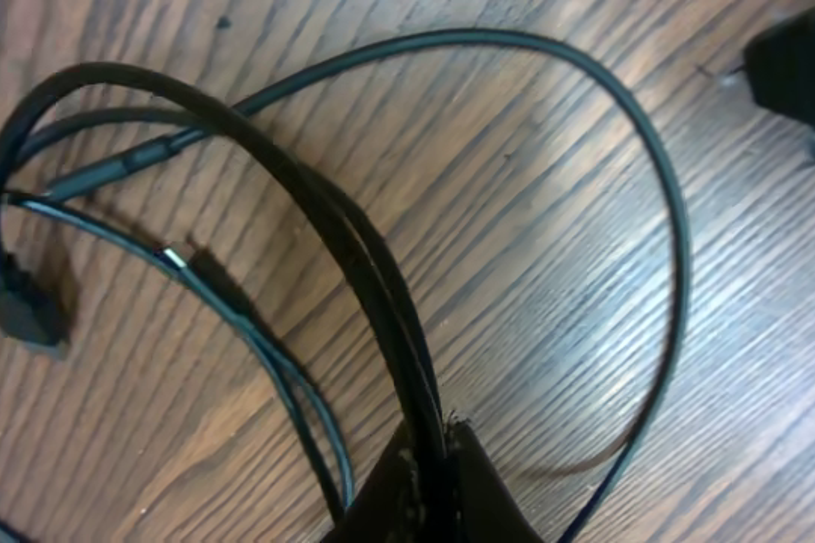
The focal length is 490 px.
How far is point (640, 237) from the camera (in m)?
0.15
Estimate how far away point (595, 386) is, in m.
0.18
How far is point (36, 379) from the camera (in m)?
0.17
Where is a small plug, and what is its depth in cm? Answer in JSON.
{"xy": [27, 314], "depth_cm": 15.4}
